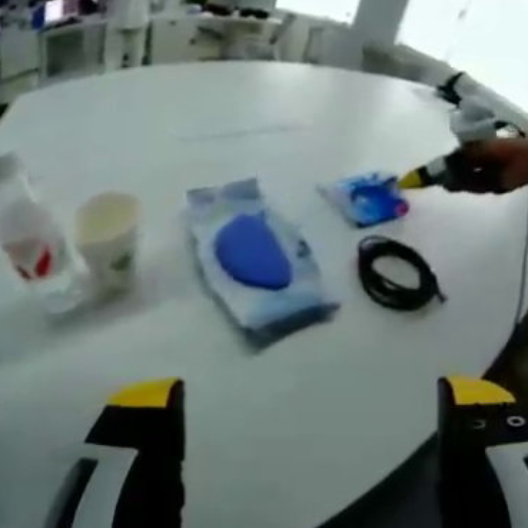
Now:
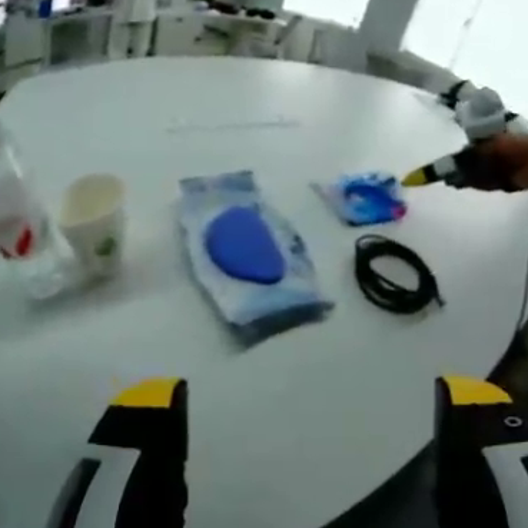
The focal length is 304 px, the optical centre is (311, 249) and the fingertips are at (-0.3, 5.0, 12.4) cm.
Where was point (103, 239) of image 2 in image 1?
[120, 256]
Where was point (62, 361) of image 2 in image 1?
[83, 372]
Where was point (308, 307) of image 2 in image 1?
[315, 309]
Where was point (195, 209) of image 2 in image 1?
[204, 219]
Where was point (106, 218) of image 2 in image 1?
[122, 236]
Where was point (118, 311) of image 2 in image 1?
[133, 322]
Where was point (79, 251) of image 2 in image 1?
[94, 266]
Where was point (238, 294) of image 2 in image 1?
[248, 299]
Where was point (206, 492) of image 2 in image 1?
[209, 491]
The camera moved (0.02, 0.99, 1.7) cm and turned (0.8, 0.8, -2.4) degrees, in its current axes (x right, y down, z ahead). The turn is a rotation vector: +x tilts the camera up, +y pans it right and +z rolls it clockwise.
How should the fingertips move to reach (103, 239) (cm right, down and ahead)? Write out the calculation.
In image 1: (120, 256)
Lens distortion: too large to triangulate
Estimated depth ≈ 21.2 cm
Right of the camera ≈ -17.4 cm
Down from the camera ≈ -0.8 cm
From the fingertips = (right, down, depth) − fingertips = (-17.4, -0.8, 21.2) − (-0.3, 5.0, 12.4) = (-17.1, -5.8, 8.8) cm
Is that point where the fingertips would close? no
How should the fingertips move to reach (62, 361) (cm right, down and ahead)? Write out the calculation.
In image 1: (83, 372)
Lens distortion: too large to triangulate
Estimated depth ≈ 17.8 cm
Right of the camera ≈ -21.0 cm
Down from the camera ≈ 9.4 cm
From the fingertips = (right, down, depth) − fingertips = (-21.0, 9.4, 17.8) − (-0.3, 5.0, 12.4) = (-20.7, 4.4, 5.4) cm
Is that point where the fingertips would close? no
